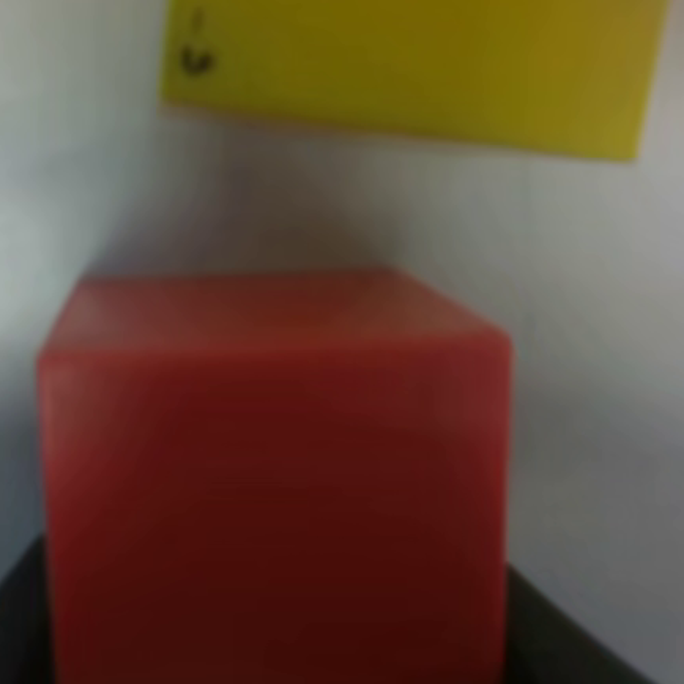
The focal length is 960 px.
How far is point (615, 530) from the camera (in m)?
0.121
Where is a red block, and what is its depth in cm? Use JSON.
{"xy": [278, 494], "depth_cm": 8.8}
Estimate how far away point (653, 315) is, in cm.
11.5
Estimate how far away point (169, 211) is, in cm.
11.0
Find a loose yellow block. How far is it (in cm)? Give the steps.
Position in the image: (420, 51)
Opposite edges: (163, 58), (656, 58)
Apparent size = 656 - 163 = 493 px
Physical size ≈ 3.7 cm
Depth = focal length * physical size / apparent size = 960 * 3.7 / 493 = 7.2 cm
